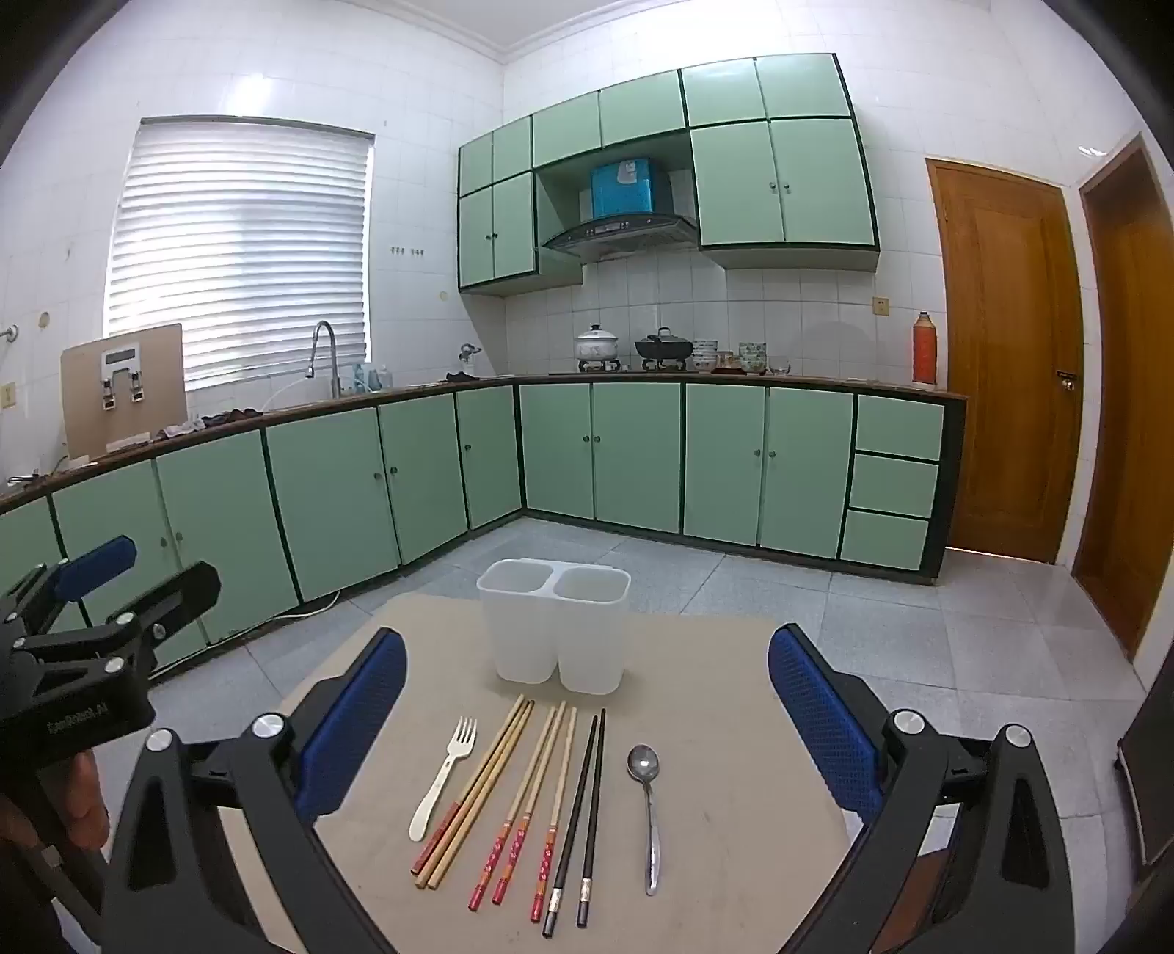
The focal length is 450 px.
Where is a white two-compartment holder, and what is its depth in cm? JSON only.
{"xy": [552, 614], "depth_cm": 42.3}
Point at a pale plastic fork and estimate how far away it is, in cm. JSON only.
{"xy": [462, 740], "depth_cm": 37.6}
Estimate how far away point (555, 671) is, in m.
0.484
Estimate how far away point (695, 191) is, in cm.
161.5
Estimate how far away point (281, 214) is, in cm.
147.2
